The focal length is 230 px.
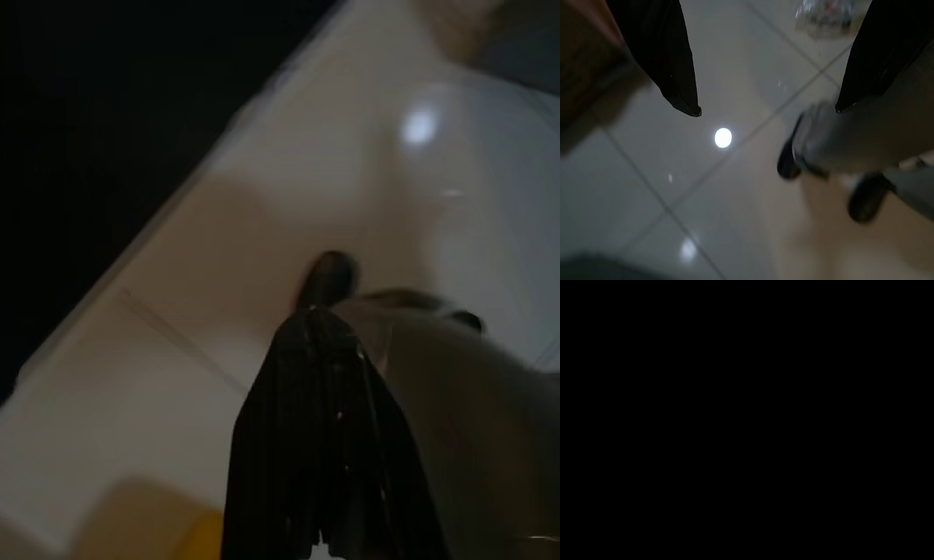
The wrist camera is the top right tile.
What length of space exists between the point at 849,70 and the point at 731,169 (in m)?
0.531

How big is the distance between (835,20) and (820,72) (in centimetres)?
15.4

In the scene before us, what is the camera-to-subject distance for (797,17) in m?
0.657

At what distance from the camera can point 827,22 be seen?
0.638 m

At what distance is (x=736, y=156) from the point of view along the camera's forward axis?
2.015 feet

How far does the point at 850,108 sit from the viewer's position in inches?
4.10

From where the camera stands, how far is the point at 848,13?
0.634 m

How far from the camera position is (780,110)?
2.063ft

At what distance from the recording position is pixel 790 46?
64.4 cm

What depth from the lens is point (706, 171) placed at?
0.609 meters

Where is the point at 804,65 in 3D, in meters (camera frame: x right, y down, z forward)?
(0.156, -0.216, 0.636)

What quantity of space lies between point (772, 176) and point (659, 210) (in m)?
0.307

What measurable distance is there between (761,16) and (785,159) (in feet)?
1.373

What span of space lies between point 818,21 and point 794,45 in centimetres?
9.4

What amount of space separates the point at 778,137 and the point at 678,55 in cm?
55.7

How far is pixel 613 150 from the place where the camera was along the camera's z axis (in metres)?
0.651

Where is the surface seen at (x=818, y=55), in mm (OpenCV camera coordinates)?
(196, -247, 640)

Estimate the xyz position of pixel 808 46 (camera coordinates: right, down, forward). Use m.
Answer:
(0.170, -0.273, 0.644)

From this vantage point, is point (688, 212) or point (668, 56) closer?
point (668, 56)

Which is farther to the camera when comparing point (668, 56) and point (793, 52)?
point (793, 52)
